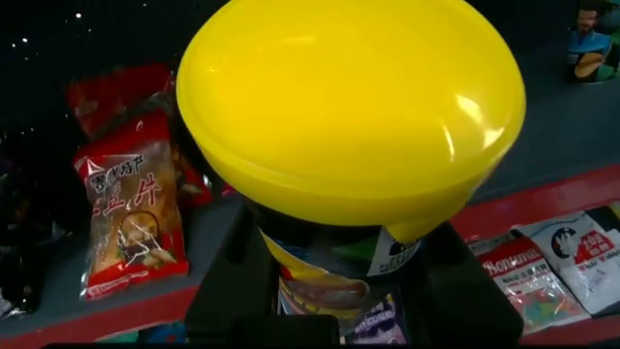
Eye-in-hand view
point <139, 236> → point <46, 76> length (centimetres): 36.1
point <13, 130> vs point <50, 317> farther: point <13, 130>
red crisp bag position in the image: <131, 218>
